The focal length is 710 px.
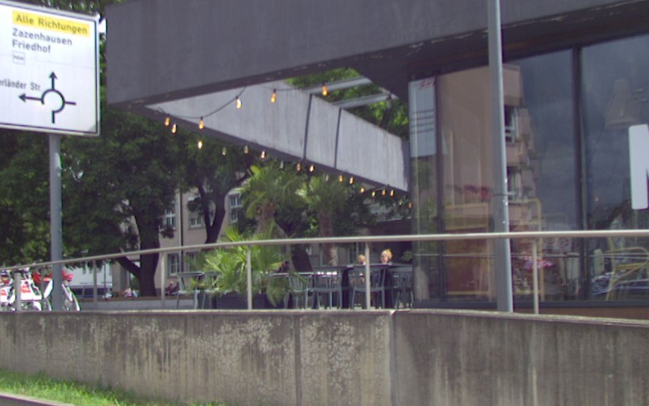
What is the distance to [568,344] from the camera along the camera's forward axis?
4672 millimetres

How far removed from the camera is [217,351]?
6791 mm

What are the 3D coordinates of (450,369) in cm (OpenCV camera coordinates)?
(91, 118, 513)

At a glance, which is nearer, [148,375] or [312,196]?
[148,375]

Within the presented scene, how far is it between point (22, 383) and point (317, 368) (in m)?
4.85

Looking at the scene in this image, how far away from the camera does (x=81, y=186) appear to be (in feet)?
73.7

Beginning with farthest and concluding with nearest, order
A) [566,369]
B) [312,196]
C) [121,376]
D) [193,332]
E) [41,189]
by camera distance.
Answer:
[41,189] > [312,196] > [121,376] > [193,332] > [566,369]

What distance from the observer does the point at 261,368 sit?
634 centimetres

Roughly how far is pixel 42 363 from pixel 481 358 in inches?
253

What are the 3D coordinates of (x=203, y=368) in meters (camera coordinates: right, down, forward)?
(-1.22, 1.61, 6.89)

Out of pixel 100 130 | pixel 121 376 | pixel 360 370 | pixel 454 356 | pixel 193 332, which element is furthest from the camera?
pixel 100 130

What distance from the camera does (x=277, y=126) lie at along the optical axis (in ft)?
44.6

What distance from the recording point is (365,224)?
22195mm

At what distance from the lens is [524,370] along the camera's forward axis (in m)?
4.80

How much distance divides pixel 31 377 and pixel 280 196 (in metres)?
6.99

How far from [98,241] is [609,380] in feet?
66.9

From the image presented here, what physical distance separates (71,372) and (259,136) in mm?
5853

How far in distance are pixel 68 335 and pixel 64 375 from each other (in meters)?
0.50

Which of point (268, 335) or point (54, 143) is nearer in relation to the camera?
point (268, 335)

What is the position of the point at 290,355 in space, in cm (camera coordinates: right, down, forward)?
(-31, 131, 616)

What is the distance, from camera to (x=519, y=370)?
4825mm

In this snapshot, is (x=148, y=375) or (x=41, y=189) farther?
(x=41, y=189)

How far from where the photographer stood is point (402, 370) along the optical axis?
537 cm
